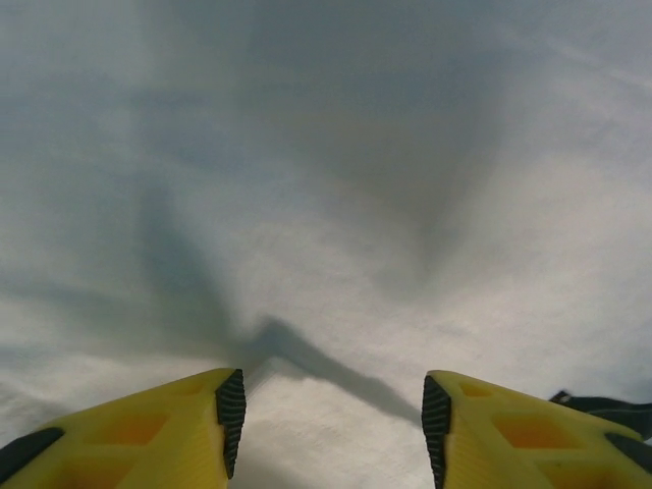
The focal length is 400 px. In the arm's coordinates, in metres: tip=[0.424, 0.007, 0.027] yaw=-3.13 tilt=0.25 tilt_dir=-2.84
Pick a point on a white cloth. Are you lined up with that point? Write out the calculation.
White cloth: at (411, 180)
Where the gripper would land: (318, 350)
Error right in the image ≈ 0.023 m
Error up in the image ≈ 0.046 m
Image right, in the arm's axes = (cos(yaw), sin(yaw)) = (cos(-3.13), sin(-3.13)) = (-1.000, -0.012)
Image up, in the arm's axes = (-sin(yaw), cos(yaw)) = (0.012, -1.000)
Move = error right · image right + error up · image up = 0.023 · (-1.000, -0.012) + 0.046 · (0.012, -1.000) = (-0.022, -0.046) m
New position = tip + move = (0.424, 0.007) + (-0.022, -0.046) = (0.402, -0.039) m
Distance to move = √((-0.022)² + (-0.046)²) = 0.051 m
Lined up (within 0.02 m)? 0.051 ≥ 0.02, so no
